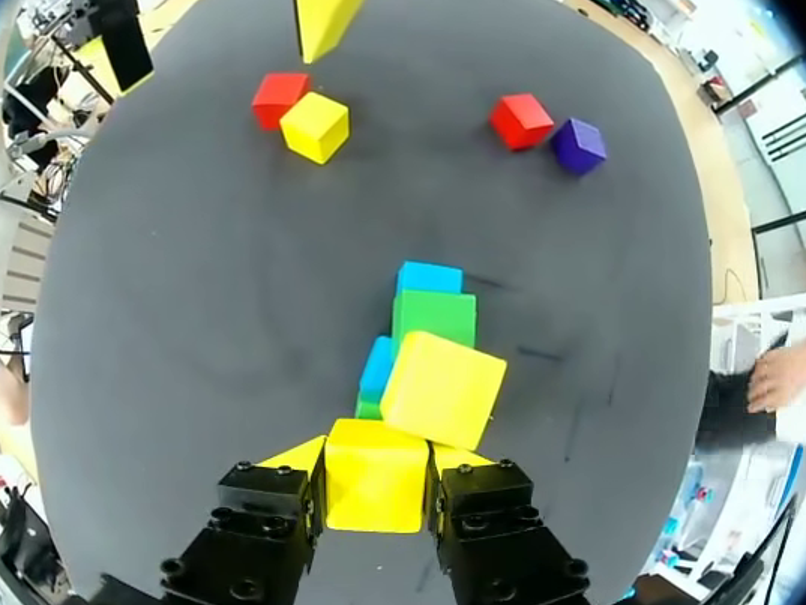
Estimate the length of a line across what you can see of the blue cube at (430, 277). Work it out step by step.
True size ≈ 3.3 cm
Edges: (398, 277), (463, 277)
Size in pixels = 463 − 398 = 65 px
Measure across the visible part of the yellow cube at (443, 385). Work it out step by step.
True size ≈ 3.0 cm
Edges: (425, 437), (458, 344)
Size in pixels = √((458 − 425)² + (437 − 344)²) = 99 px
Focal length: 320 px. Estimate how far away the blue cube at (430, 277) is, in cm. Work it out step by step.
Distance from the camera = focal length × true size / size in pixels = 320 × 3.3 / 65 = 16.2 cm
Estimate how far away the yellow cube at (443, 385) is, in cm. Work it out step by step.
Distance from the camera = focal length × true size / size in pixels = 320 × 3.0 / 99 = 9.7 cm
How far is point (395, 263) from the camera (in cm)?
18.2
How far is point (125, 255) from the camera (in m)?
0.166
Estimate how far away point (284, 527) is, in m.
0.055
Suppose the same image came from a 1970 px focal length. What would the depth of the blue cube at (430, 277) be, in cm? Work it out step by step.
Distance from the camera = focal length × true size / size in pixels = 1970 × 3.3 / 65 = 100.0 cm
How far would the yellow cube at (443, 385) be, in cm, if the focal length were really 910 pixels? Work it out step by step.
Distance from the camera = focal length × true size / size in pixels = 910 × 3.0 / 99 = 27.6 cm
